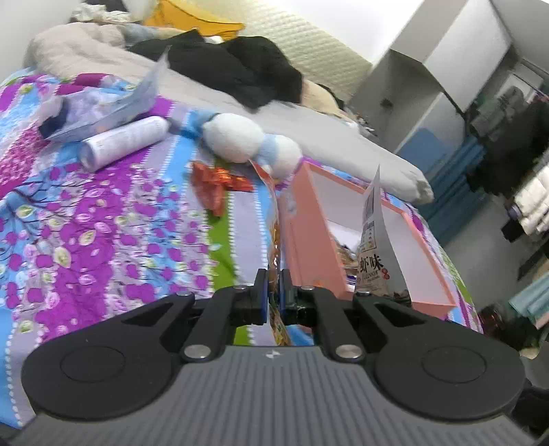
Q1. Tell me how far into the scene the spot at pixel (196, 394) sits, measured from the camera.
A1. The spot at pixel (196, 394) sits about 4.4 centimeters away.

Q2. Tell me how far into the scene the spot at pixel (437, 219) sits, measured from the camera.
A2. The spot at pixel (437, 219) sits about 222.9 centimeters away.

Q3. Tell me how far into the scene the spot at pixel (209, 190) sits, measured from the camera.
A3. The spot at pixel (209, 190) sits about 44.0 centimeters away.

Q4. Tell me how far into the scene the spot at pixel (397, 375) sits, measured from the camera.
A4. The spot at pixel (397, 375) sits about 4.7 centimeters away.

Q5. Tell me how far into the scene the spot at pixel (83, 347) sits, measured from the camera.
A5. The spot at pixel (83, 347) sits about 5.0 centimeters away.

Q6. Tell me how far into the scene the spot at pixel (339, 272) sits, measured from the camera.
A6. The spot at pixel (339, 272) sits about 30.9 centimeters away.

